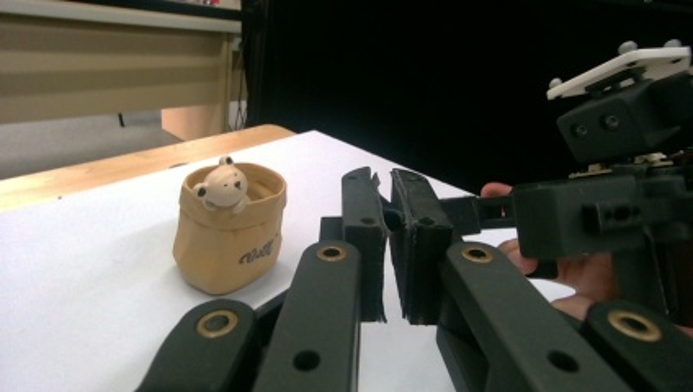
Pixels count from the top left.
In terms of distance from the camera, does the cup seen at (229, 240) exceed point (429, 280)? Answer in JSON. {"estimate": true}
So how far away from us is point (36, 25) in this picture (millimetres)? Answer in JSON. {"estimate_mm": 1154}
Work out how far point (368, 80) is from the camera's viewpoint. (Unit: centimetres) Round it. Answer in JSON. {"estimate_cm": 112}
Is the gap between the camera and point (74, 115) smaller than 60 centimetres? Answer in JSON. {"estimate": false}
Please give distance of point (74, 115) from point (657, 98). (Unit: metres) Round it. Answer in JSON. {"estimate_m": 1.70}
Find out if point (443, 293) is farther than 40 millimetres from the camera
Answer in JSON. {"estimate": true}
